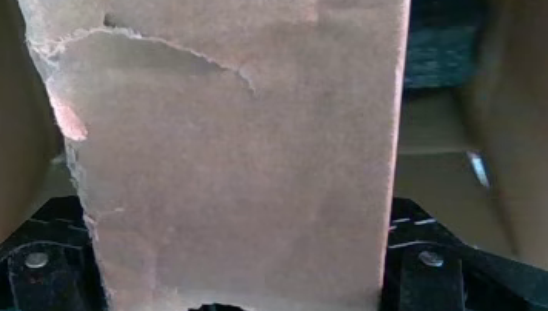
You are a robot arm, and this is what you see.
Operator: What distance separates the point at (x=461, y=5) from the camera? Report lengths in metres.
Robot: 0.405 metres
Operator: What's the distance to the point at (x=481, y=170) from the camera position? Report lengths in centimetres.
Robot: 42.4 centimetres
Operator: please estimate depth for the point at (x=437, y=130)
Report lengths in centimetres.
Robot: 45.3 centimetres
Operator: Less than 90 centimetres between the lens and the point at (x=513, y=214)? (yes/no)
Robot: Yes
